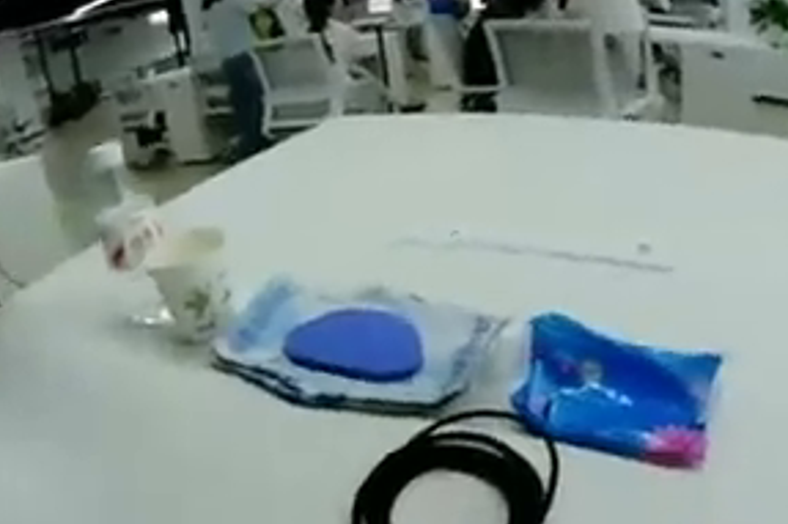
If a curtain were drawn across the photo starting from the right edge, would the cup be hidden before the centre is? Format: JSON Answer: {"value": "no"}
If this photo were flipped top-to-bottom, on which side of centre would the cup be: right or left? Format: JSON Answer: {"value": "left"}
